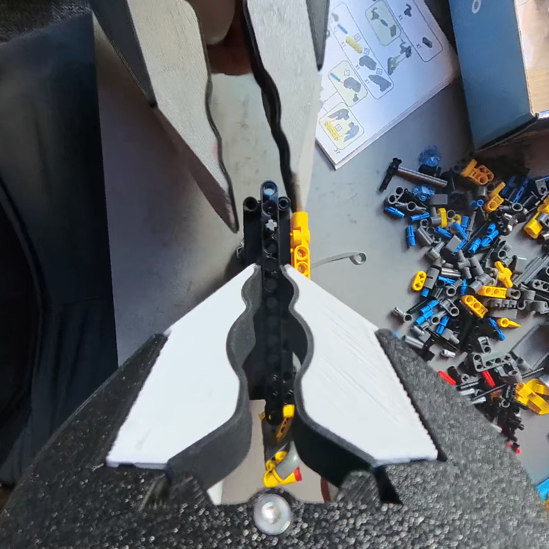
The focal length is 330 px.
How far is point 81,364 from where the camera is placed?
35.0 centimetres

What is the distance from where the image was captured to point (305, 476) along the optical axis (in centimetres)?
26.6

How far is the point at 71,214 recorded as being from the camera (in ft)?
1.130

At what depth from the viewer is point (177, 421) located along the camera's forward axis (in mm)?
68

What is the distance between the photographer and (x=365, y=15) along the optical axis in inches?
10.48

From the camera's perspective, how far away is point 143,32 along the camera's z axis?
5.51 inches

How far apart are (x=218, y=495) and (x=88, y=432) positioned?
24.5 cm

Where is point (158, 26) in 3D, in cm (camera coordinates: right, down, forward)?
(-4.6, -9.7, 14.1)

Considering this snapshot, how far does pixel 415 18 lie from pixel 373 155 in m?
0.105

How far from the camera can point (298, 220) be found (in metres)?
0.162

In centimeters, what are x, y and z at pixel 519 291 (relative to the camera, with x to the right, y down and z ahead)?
(19.7, 1.5, 26.5)

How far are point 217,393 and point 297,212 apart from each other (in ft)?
0.378

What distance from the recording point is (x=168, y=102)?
0.147 meters

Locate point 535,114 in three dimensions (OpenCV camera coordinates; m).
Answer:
(0.160, -0.096, 0.211)

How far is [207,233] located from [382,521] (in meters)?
0.237

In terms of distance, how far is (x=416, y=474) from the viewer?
0.058 m

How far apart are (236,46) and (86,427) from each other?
0.634 ft
